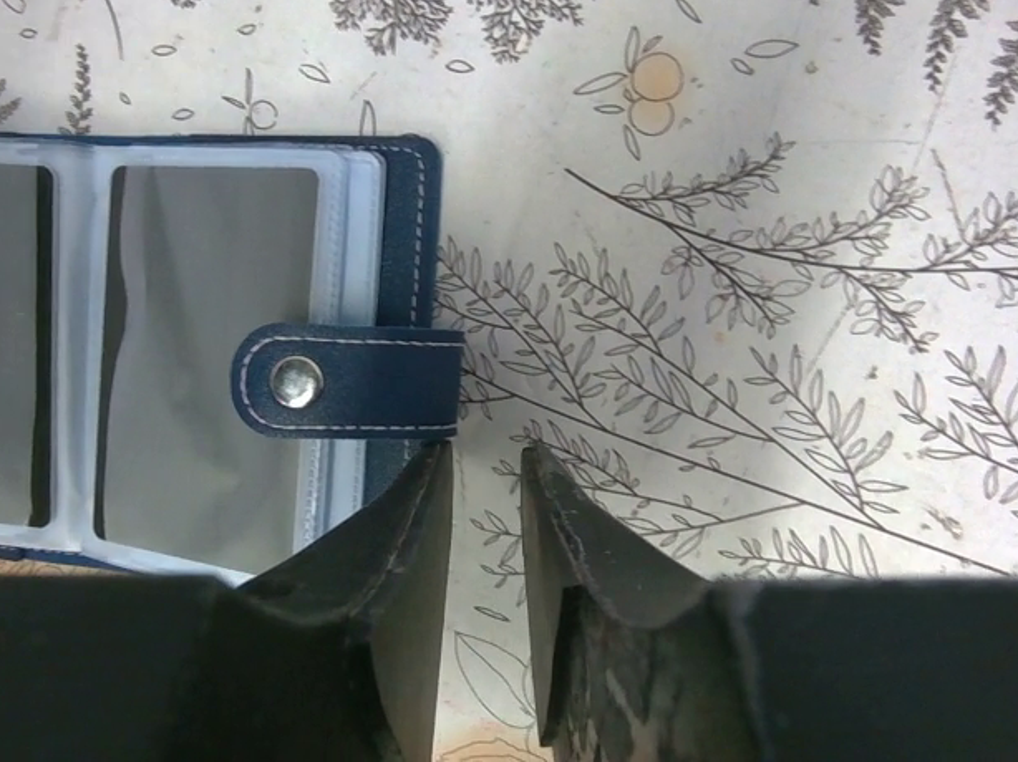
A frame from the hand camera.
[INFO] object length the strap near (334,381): 42 millimeters.
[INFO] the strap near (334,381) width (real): 21 millimeters.
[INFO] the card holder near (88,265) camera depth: 160 millimeters.
